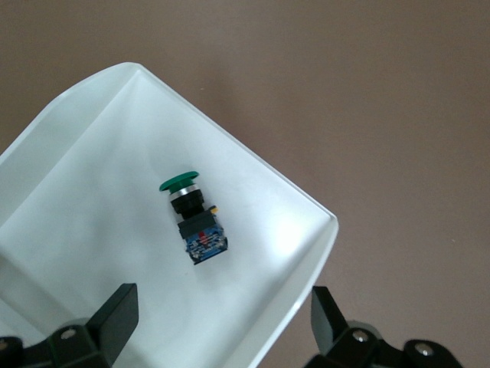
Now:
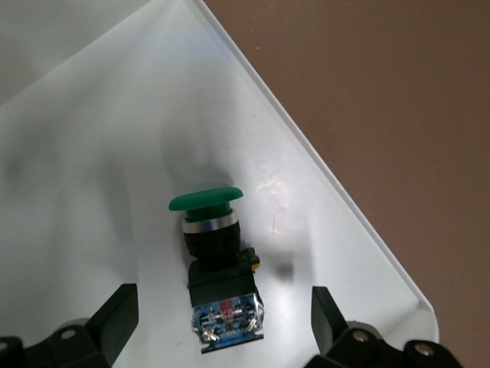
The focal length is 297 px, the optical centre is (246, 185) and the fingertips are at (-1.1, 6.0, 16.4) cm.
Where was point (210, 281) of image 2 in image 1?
[189, 223]
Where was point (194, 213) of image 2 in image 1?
[173, 189]
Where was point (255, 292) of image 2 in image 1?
[217, 224]
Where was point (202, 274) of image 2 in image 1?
[184, 220]
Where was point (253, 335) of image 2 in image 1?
[221, 249]
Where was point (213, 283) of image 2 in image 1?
[192, 223]
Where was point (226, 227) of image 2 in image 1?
[191, 191]
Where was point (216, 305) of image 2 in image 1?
[196, 235]
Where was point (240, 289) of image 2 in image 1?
[207, 223]
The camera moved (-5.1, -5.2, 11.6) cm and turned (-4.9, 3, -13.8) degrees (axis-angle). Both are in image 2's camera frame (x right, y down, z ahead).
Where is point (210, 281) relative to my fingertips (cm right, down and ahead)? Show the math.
Same point in image 1: (189, 223)
Lens distortion: small
With the camera's turn undone = (189, 223) rotated by (4.9, -3, 13.8) degrees = (169, 181)
Parallax in y = 181 - 281 = -100 px
Pixels from centre = 181 - 185 = -4 px
Depth = (focal length * move down - pixels from centre * move ahead) / parallax = (297 * (-5.2) - (-4) * 11.6) / (-100) = (-1544.4 - (-46.4)) / (-100) = -1498 / (-100) = 15.0 cm
Right of the camera = (x - centre x) * depth / focal length = (210 - 246) * 15.0 / 297 = -1.8 cm
Down from the camera = (y - centre y) * depth / focal length = (281 - 185) * 15.0 / 297 = 4.8 cm
Offset = (right, down, depth) - fingertips = (-1.8, 4.8, 15.0) - (-1.1, 6.0, 16.4) = (-0.7, -1.2, -1.4) cm
Between the fingers? maybe
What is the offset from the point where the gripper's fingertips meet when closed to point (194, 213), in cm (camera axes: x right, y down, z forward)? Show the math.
Same point in image 1: (173, 189)
Lens distortion: small
With the camera's turn undone = (173, 189) rotated by (4.9, -3, 13.8) degrees = (160, 144)
Parallax in y = 144 - 213 = -69 px
Pixels from centre = 144 - 185 = -41 px
Depth = (focal length * move down - pixels from centre * move ahead) / parallax = (297 * (-5.2) - (-41) * 11.6) / (-69) = (-1544.4 - (-475.6)) / (-69) = -1068.8 / (-69) = 15.5 cm
Right of the camera = (x - centre x) * depth / focal length = (194 - 246) * 15.5 / 297 = -2.7 cm
Down from the camera = (y - centre y) * depth / focal length = (213 - 185) * 15.5 / 297 = 1.5 cm
Offset = (right, down, depth) - fingertips = (-2.7, 1.5, 15.5) - (-1.1, 6.0, 16.4) = (-1.6, -4.5, -0.9) cm
Between the fingers? no
